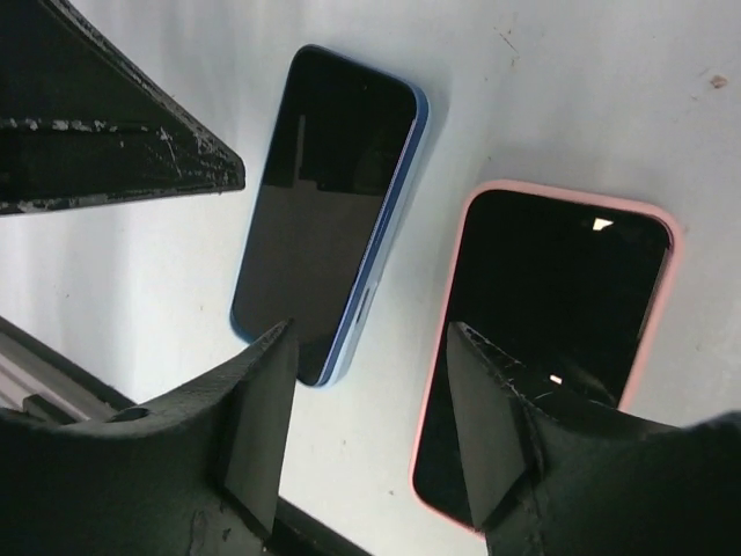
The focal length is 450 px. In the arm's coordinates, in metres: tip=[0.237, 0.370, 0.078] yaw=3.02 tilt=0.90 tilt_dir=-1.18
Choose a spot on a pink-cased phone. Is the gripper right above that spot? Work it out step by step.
Pink-cased phone: pixel (603, 202)
Spot straight below the gripper: (444, 303)
Gap right in the picture ≈ 0.062 m
Gap up in the picture ≈ 0.042 m
Picture right, in the arm's axes = (cos(yaw), sin(yaw)) = (cos(3.02), sin(3.02)) = (-0.993, 0.121)
Picture up, in the arm's axes = (-sin(yaw), cos(yaw)) = (-0.121, -0.993)
Move = gap right × picture right + gap up × picture up = 0.062 × (-0.993, 0.121) + 0.042 × (-0.121, -0.993) = (-0.067, -0.034) m
Target = tip + move = (0.237, 0.370) + (-0.067, -0.034) = (0.170, 0.336) m
Distance to move = √((-0.067)² + (-0.034)²) = 0.075 m
Lined up (within 0.02 m)? 0.075 ≥ 0.02, so no
